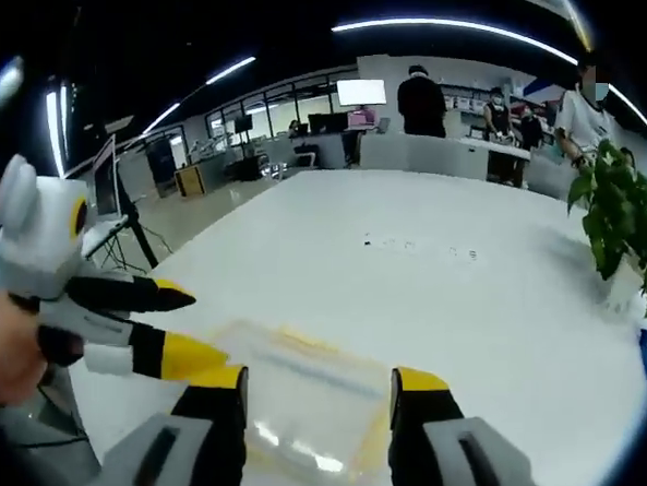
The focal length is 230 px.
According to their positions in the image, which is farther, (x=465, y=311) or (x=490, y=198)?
(x=490, y=198)

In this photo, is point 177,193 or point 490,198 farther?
point 177,193

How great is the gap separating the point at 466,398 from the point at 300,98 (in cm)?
603.9

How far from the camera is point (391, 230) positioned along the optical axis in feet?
1.580

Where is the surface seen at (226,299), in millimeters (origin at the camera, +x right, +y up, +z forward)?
(-164, -95, 356)

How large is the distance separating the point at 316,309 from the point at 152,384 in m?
0.275

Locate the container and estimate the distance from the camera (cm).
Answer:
(304,388), 21.2 cm

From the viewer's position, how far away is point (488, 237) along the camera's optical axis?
0.410 metres

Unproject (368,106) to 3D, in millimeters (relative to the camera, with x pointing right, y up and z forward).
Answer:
(639, 1945, 2807)

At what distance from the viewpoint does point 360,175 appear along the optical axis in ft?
3.007

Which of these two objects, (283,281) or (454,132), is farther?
(454,132)

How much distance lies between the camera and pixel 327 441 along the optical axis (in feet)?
0.511

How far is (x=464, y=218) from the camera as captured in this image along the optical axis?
1.618 ft

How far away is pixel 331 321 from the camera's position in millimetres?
293

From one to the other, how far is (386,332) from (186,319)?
1.039 ft

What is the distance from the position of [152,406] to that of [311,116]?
16.860 feet

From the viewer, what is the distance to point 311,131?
4.418 m

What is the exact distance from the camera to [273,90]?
192.17 inches
